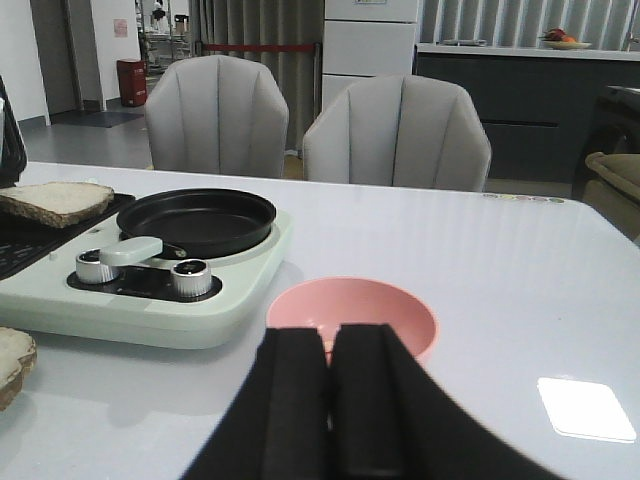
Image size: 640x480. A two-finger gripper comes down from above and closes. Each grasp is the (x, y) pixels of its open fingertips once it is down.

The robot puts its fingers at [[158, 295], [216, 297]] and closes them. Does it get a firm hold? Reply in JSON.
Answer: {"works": false, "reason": "slips"}

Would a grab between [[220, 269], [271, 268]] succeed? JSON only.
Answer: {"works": false, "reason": "misses"}

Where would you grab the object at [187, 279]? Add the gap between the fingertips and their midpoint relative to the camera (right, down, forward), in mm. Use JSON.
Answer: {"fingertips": [[163, 285], [219, 284]], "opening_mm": 45, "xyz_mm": [-104, 47, 407]}

